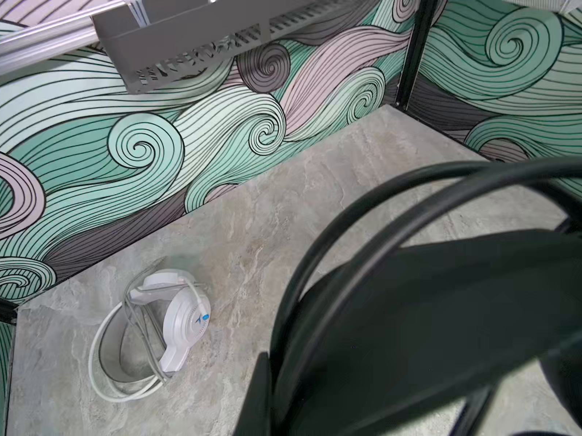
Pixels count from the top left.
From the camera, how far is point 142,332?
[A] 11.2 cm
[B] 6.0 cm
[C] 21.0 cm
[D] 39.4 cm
[D]

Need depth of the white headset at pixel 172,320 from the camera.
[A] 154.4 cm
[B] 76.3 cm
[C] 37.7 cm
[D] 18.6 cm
[C]

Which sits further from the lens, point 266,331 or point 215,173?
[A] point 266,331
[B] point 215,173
[B]

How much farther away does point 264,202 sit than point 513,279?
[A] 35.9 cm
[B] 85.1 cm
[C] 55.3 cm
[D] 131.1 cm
[C]

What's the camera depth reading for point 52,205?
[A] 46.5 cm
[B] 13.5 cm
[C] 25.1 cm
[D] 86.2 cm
[A]

